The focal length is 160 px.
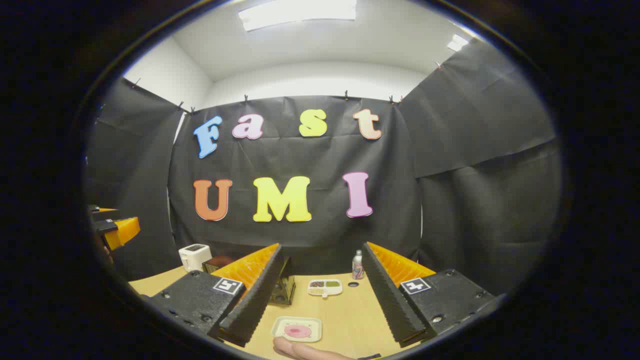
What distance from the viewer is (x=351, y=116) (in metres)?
1.043

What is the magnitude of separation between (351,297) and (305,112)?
126.4 cm

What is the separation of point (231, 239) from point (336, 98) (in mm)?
1343

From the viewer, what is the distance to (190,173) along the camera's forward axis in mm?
816

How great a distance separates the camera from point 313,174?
95.8 centimetres

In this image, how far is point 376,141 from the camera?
3.304 ft

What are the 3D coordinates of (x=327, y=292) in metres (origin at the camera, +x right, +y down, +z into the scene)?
(0.029, 0.552, 0.558)

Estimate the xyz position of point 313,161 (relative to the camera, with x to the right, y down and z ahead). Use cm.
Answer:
(-4.3, -14.9, 97.6)

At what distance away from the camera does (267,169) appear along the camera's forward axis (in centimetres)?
94.5

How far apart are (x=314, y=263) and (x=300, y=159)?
72.8 centimetres

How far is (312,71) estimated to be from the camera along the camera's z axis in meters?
1.405

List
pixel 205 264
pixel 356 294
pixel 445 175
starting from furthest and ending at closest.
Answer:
pixel 445 175, pixel 356 294, pixel 205 264

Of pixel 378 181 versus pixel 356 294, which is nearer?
pixel 356 294

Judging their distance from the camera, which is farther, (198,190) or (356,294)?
(198,190)

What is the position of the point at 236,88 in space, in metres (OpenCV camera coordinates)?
(-0.982, -1.250, 1.345)

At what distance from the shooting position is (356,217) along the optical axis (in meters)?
0.910

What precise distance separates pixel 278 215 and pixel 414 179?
0.911m

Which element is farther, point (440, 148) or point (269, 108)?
point (269, 108)

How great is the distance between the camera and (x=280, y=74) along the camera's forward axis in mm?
1392

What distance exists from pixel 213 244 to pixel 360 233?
933 millimetres

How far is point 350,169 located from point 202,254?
109.1cm

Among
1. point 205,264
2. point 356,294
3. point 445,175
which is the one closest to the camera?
point 205,264

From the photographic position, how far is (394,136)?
3.317ft
